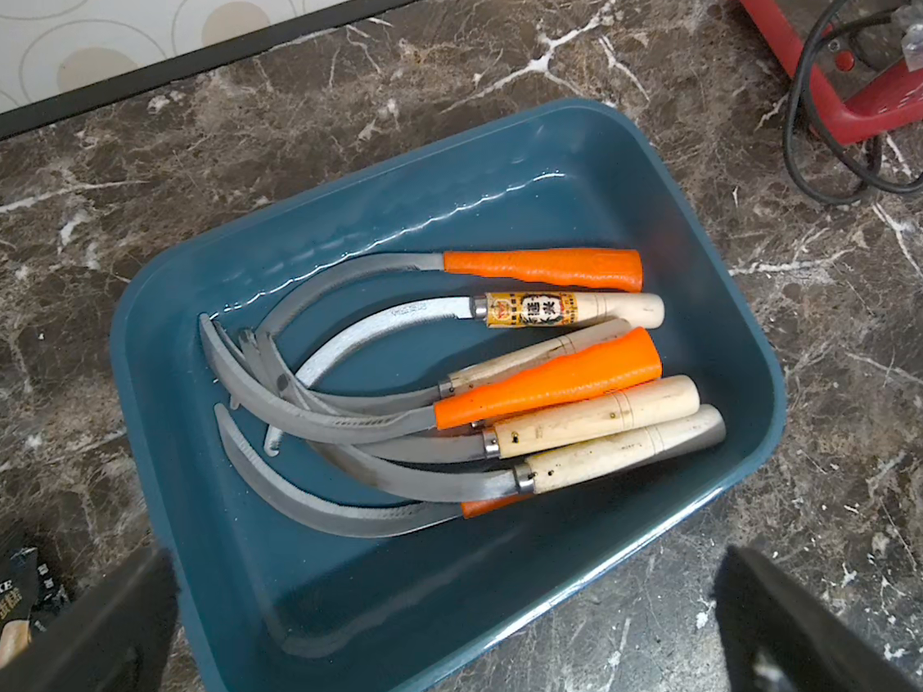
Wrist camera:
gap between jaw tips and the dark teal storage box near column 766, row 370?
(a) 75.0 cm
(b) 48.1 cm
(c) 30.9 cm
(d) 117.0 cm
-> (c) 30.9 cm
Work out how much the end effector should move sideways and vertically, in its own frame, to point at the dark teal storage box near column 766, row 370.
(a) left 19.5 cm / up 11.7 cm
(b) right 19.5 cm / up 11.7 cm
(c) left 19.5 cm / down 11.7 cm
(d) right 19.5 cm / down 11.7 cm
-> (d) right 19.5 cm / down 11.7 cm
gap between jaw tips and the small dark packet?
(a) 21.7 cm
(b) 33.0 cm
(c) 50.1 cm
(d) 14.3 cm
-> (b) 33.0 cm
